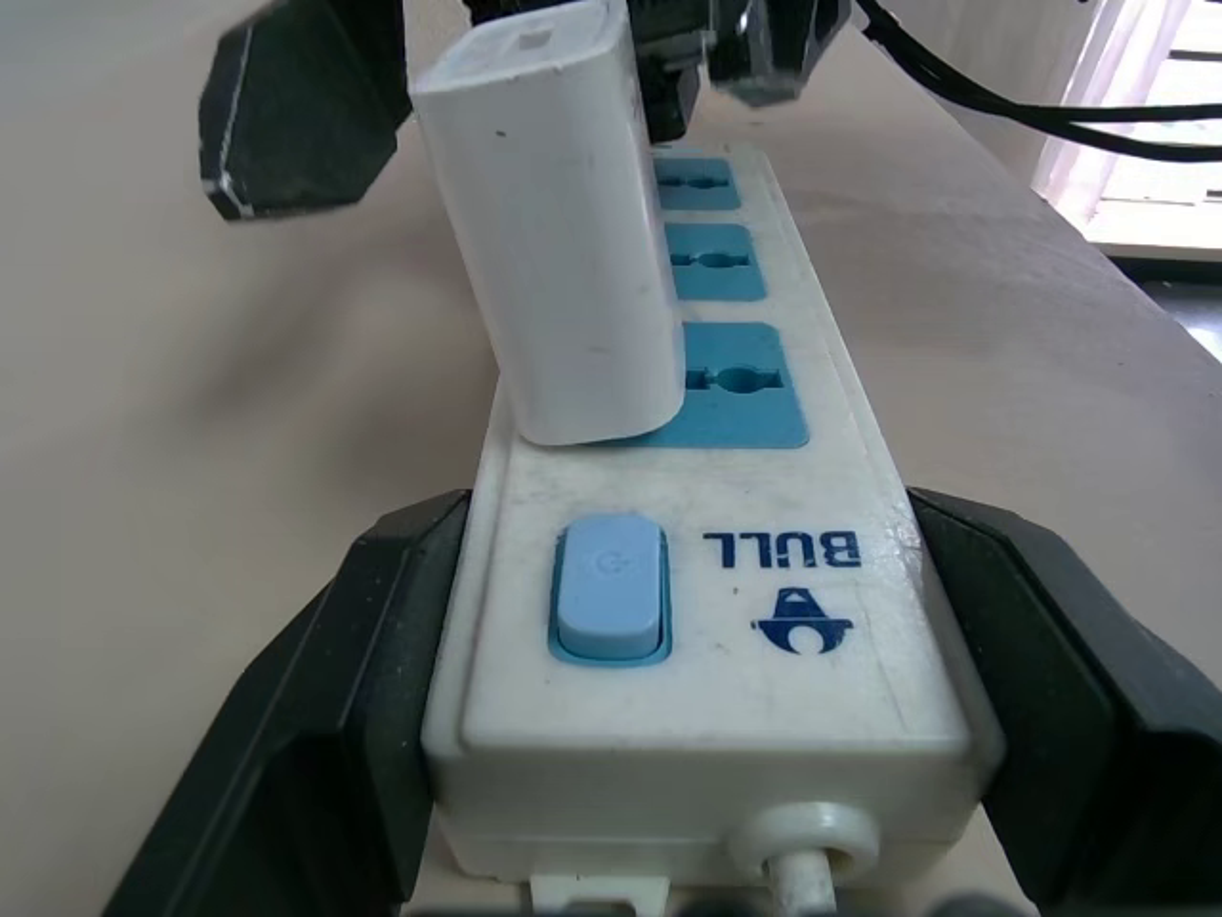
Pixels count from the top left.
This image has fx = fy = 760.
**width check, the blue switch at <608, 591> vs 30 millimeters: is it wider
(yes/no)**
no

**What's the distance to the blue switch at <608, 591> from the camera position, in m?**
roughly 0.080 meters

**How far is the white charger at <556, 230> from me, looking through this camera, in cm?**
roughly 8.2 centimeters

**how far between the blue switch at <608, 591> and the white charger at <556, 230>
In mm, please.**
roughly 39 millimeters

